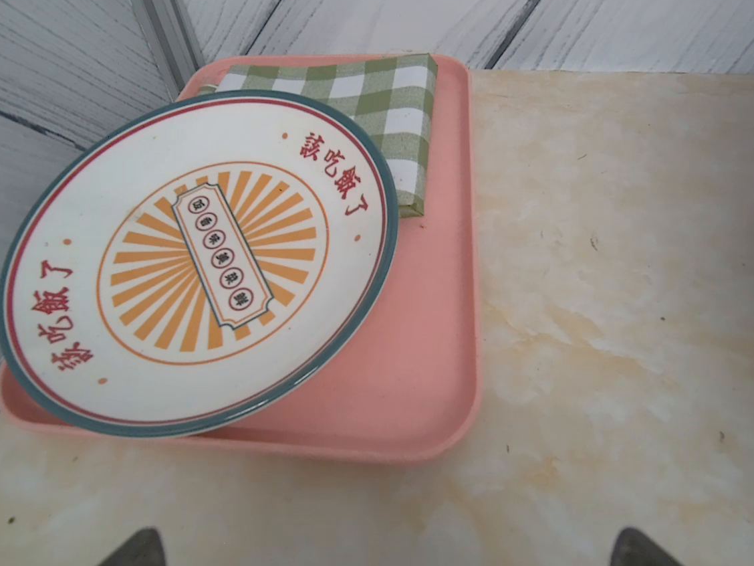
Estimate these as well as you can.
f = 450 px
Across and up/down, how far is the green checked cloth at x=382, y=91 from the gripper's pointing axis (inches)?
0.3 in right, 2.3 in up

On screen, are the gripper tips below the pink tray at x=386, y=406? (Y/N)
Y

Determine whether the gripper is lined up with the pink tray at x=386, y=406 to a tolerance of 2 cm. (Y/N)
N

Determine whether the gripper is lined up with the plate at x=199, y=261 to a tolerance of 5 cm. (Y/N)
N

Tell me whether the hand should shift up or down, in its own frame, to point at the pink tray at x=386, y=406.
Down

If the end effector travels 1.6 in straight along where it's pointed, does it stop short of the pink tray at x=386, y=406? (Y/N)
Y

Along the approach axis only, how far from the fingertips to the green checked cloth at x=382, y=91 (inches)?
Roughly 10.9 in

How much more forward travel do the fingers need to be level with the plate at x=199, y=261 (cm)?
Roughly 15.5 cm

